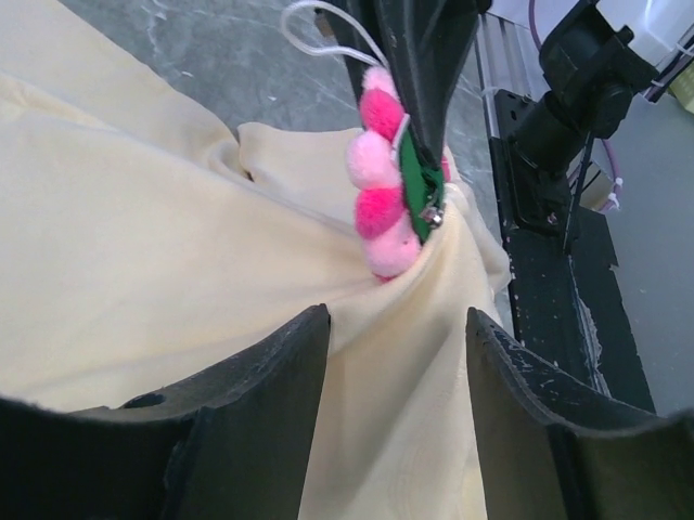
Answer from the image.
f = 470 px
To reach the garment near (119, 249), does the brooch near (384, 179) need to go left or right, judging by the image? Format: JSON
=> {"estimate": "left"}
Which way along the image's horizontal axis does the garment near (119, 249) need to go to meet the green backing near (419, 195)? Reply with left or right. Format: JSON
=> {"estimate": "right"}
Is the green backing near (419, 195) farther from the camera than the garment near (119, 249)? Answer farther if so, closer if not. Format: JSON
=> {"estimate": "closer"}
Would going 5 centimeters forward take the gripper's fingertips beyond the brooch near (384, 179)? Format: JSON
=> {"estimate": true}
